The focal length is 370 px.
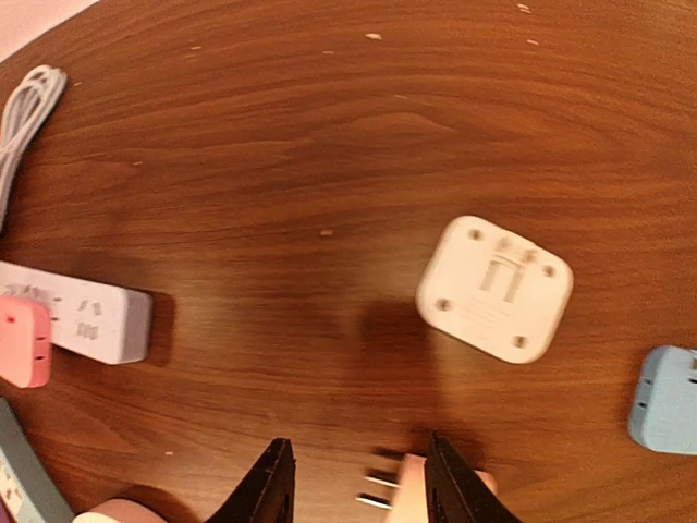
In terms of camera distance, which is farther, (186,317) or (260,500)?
(186,317)

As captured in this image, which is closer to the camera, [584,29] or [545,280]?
[545,280]

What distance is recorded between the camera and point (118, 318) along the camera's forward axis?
0.563 feet

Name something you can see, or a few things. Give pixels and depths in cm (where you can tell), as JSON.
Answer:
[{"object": "small blue adapter", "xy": [667, 398]}, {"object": "white square adapter", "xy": [496, 287], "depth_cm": 15.9}]

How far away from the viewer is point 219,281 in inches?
7.72

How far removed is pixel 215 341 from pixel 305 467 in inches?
3.30

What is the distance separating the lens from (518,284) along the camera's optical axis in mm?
157

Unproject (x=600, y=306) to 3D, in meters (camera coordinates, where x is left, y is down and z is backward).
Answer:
(-0.130, 0.025, -0.164)

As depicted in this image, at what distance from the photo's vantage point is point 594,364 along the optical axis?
15.9 cm

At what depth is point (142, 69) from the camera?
241 millimetres

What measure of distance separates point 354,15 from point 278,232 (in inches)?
6.35

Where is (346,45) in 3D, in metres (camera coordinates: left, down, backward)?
(0.005, -0.140, -0.214)

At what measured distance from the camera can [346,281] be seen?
0.610ft

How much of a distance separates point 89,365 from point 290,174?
18.8 cm

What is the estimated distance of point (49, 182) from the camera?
237 millimetres

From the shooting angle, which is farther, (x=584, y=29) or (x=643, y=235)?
(x=584, y=29)

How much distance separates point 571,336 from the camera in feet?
0.539

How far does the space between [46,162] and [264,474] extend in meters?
0.336
